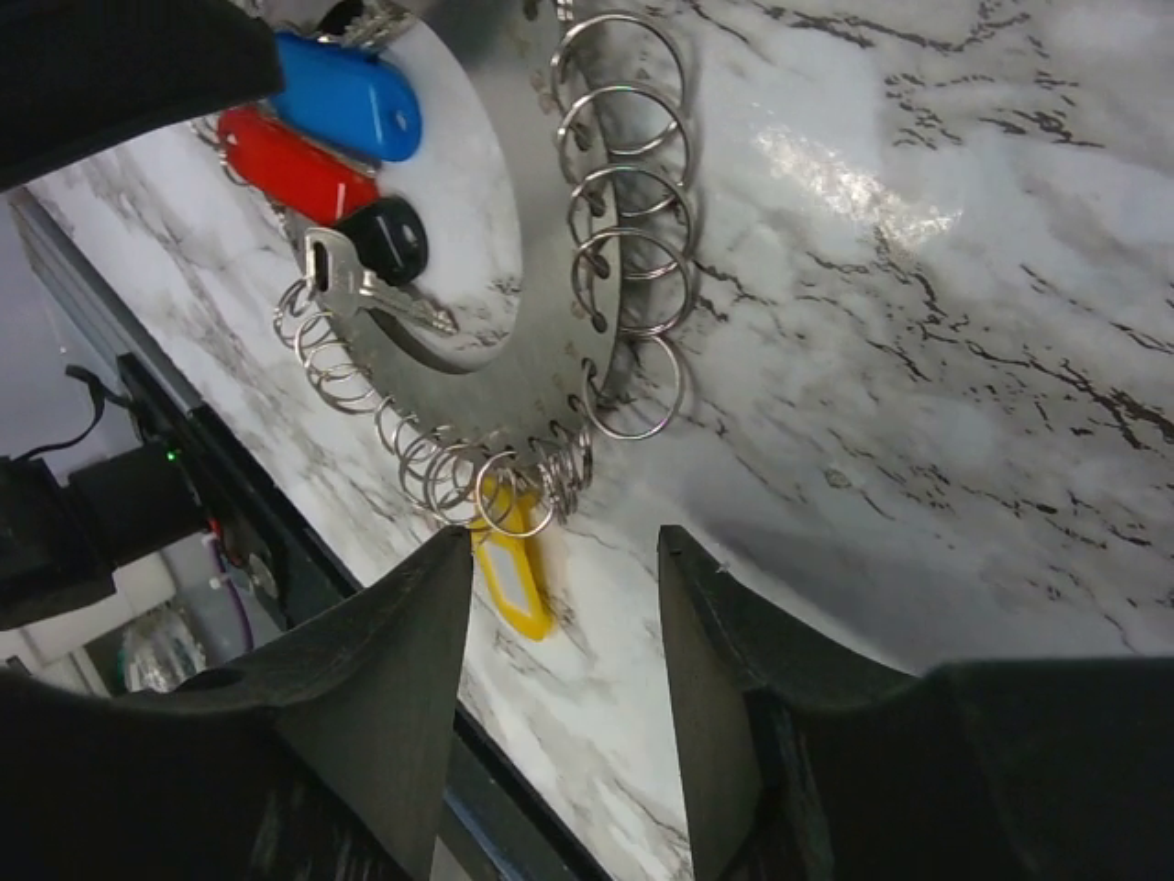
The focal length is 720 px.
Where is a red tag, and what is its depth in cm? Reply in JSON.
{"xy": [296, 173], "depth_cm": 18.8}
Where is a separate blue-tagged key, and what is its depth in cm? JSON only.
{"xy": [343, 96], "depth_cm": 16.7}
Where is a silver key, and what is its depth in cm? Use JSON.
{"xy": [343, 285], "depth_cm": 20.1}
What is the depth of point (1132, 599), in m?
0.100
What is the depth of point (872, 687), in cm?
6.8
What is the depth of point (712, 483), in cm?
14.8
